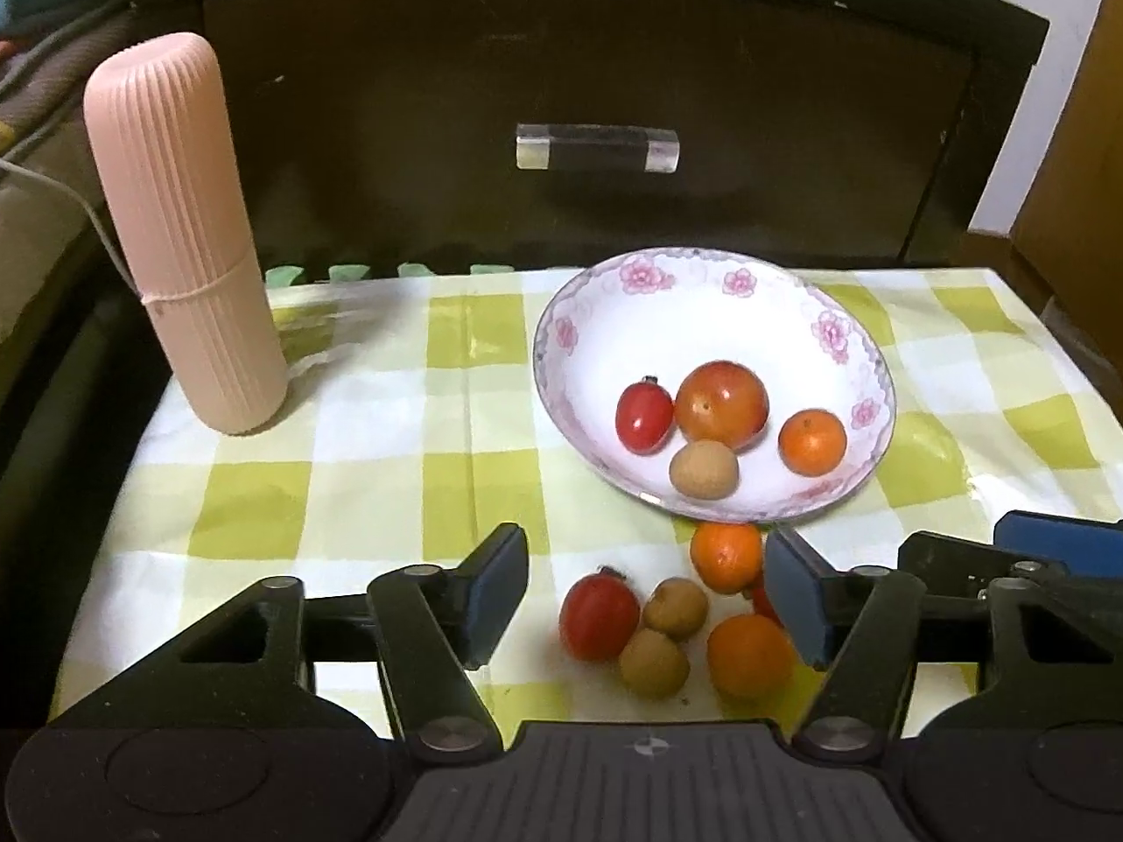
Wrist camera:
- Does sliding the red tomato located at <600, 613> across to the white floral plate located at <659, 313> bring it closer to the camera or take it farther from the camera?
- Farther
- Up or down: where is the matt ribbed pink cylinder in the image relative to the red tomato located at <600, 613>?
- Up
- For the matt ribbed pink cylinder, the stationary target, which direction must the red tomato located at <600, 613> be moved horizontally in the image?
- Left
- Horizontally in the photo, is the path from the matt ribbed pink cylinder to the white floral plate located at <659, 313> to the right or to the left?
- Right
